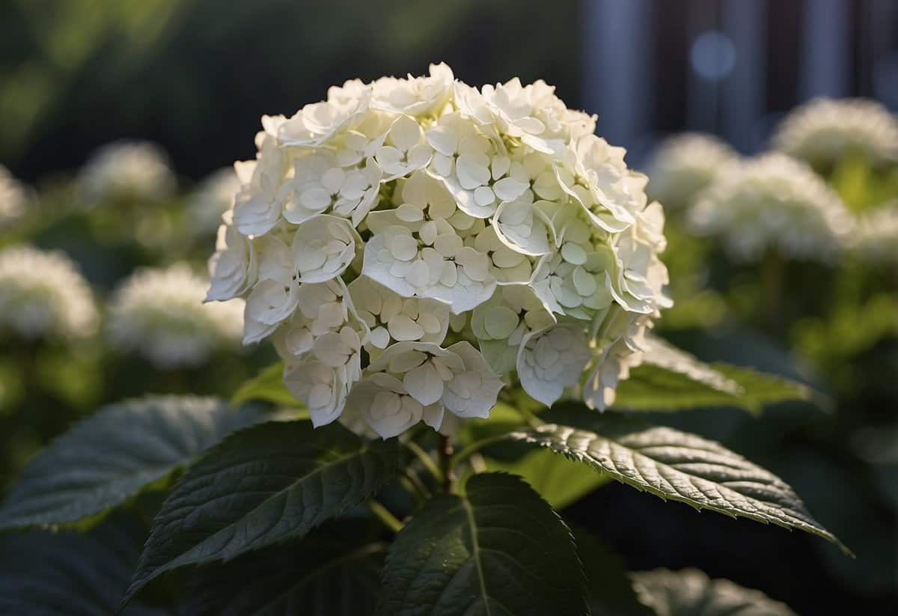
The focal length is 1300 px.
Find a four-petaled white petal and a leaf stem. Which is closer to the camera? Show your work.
Four-petaled white petal: pixel (441, 376), depth ≈ 42.4 cm
Leaf stem: pixel (475, 449), depth ≈ 49.8 cm
Comparison: 42.4 < 49.8
Answer: four-petaled white petal
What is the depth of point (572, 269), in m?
0.434
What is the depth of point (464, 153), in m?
0.431
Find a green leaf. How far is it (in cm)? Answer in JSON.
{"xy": [673, 468], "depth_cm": 44.0}
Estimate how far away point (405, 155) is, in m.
0.433
